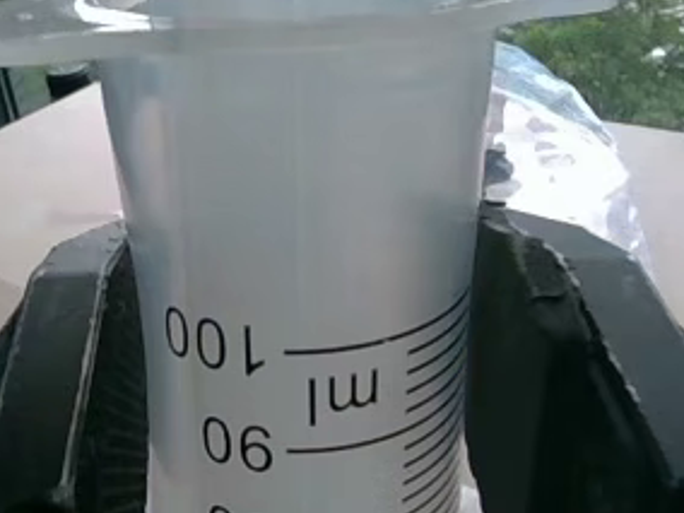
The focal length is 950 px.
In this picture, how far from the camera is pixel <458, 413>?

9.6 centimeters

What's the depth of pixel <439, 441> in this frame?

9.4 centimeters

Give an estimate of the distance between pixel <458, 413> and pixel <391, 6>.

4.2 centimeters

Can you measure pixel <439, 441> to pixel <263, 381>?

2.0 centimeters

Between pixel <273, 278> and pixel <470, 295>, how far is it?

2.2 centimeters

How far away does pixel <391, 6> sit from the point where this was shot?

7.4 centimeters

